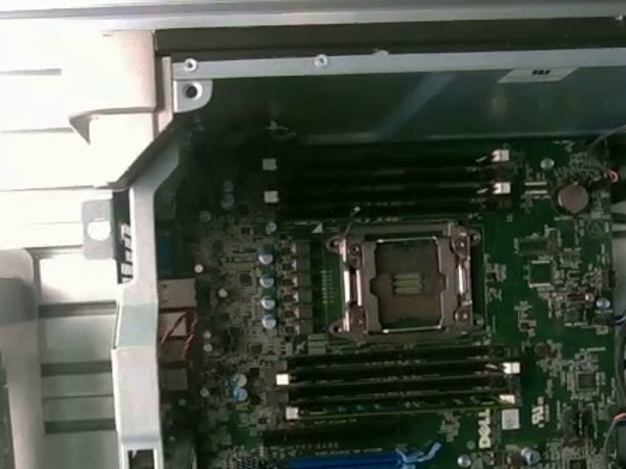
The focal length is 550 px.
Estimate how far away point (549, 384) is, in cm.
36.8
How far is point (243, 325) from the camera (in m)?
0.360
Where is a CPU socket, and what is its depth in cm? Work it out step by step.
Pixel: (407, 273)
Opposite edges: (341, 284), (470, 280)
Apparent span = √((470 - 341)² + (284 - 280)²) = 129 px
Physical span ≈ 8.5 cm
Depth = focal length · physical span / apparent span = 550 · 8.5 / 129 = 36.2 cm
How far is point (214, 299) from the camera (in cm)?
35.7
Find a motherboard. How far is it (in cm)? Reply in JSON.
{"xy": [385, 350], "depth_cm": 36.1}
